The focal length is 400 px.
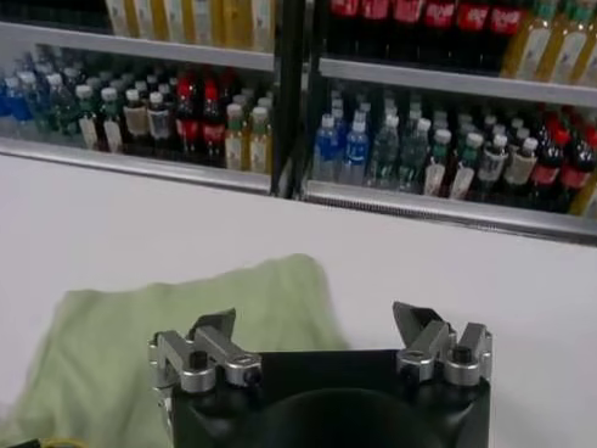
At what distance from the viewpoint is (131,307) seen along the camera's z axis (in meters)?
0.25

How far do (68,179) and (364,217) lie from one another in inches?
10.24

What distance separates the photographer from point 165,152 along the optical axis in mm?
1168

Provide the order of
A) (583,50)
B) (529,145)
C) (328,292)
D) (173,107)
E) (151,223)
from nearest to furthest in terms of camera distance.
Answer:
(328,292)
(151,223)
(583,50)
(529,145)
(173,107)

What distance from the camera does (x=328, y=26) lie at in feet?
3.04

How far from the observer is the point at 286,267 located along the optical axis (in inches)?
11.23

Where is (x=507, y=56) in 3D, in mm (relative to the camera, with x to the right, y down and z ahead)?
(483, -385, 918)

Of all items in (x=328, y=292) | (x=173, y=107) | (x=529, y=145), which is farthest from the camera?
(x=173, y=107)

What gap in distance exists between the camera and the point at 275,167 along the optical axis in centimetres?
103.8

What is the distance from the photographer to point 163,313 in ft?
0.82

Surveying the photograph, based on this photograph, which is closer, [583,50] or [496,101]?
[583,50]

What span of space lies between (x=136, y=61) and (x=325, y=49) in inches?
26.54

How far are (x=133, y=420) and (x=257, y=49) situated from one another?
0.93 m

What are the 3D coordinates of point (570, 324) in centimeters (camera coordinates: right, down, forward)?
(18.0, 6.6, 25.9)

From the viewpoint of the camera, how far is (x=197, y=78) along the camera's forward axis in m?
1.14

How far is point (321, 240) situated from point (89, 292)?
0.16 metres

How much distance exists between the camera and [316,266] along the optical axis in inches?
11.34

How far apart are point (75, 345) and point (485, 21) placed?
984 mm

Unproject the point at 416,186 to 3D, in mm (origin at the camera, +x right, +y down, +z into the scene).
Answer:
(320, -100, 1087)

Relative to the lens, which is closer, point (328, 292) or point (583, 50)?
point (328, 292)

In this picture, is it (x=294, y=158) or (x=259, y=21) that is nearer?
(x=259, y=21)

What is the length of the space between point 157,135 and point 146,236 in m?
0.92

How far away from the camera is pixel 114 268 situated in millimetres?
278
